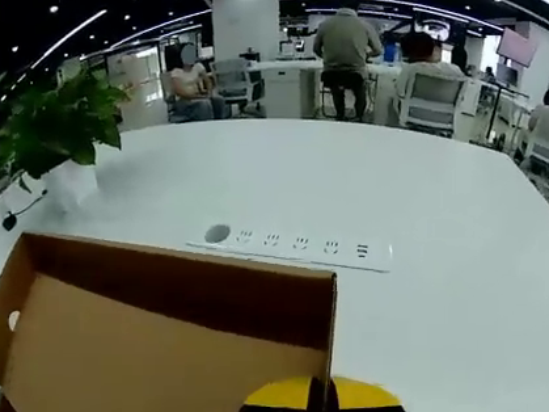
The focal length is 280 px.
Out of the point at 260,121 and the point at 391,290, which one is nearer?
the point at 391,290

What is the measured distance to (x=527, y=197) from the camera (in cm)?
44.6

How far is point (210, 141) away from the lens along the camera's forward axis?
76.1cm

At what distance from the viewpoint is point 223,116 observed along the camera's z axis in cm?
275.3

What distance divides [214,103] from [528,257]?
112.51 inches

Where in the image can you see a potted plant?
(60, 118)

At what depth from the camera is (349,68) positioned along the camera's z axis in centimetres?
212.6

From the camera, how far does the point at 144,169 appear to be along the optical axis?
2.151ft

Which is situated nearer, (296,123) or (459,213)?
(459,213)

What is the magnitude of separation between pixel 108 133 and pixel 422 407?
71.8cm

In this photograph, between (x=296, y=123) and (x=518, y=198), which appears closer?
(x=518, y=198)

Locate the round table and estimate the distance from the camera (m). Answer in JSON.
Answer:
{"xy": [473, 289], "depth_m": 0.270}

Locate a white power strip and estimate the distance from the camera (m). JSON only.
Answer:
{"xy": [290, 247], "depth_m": 0.366}

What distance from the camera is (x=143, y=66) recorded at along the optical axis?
193.00 inches

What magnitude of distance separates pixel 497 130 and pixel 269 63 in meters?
2.793

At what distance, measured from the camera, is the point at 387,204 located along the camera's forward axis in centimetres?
43.6

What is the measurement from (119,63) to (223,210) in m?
6.342

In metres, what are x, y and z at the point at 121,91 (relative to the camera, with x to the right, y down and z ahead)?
(-0.356, -0.278, 0.530)

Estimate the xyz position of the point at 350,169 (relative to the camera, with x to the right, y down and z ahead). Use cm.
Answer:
(15.2, -7.6, 54.4)

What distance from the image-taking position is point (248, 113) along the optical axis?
3.089 meters
